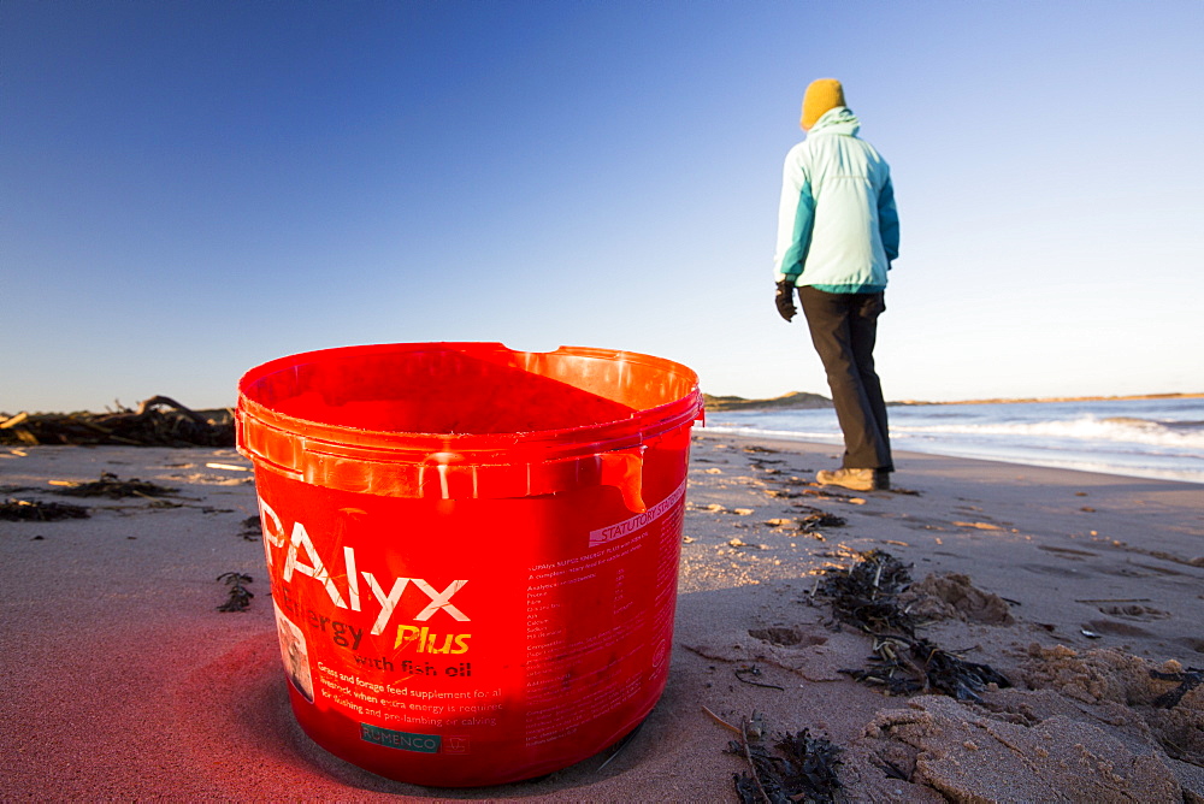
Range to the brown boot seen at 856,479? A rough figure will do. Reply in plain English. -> 284cm, roughly.
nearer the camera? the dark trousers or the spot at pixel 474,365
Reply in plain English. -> The spot at pixel 474,365 is nearer the lens.
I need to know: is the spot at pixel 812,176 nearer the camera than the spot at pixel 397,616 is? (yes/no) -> no
